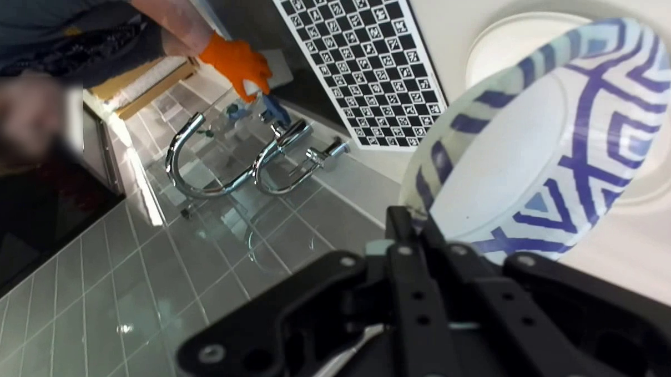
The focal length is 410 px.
Q1. From the camera's viewpoint, is the blue-and-white patterned bowl seen at <506, 157> closer in than the checkered board seen at <367, 68>? Write 1 for yes and 0 for no.
A1. 1

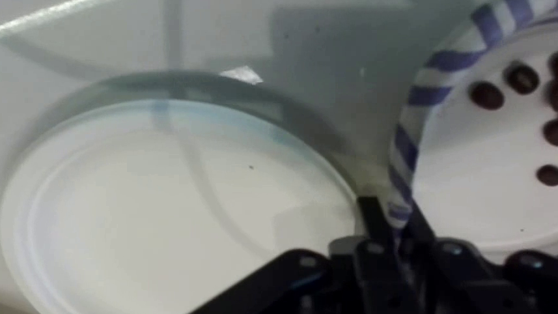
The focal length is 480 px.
Q2. From the camera's viewpoint, is pixel <379, 238> closer in than pixel <19, 36>? Write 1 for yes and 0 for no.
A2. 1

